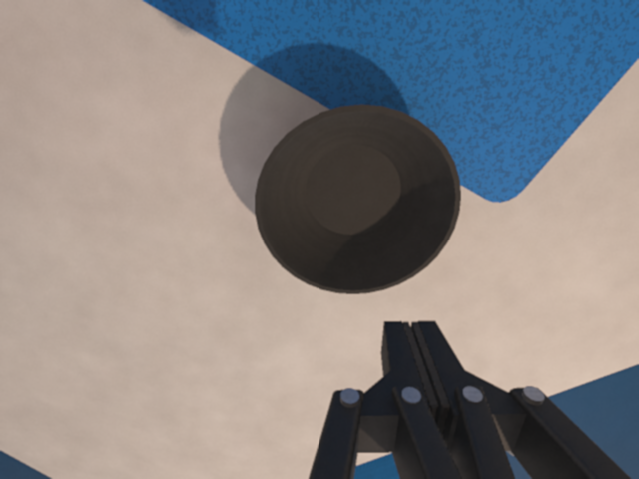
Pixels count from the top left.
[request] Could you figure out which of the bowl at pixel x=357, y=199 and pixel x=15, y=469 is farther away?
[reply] I think pixel x=15, y=469.
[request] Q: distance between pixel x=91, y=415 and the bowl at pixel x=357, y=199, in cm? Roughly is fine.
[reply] 33 cm or so.
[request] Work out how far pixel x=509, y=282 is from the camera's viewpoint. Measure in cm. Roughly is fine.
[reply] Estimated at 27 cm.
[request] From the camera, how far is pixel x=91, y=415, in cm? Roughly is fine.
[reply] Looks like 35 cm.
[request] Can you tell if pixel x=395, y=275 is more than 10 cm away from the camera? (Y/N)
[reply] Y
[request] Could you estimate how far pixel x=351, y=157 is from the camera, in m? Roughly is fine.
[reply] Maybe 0.22 m.
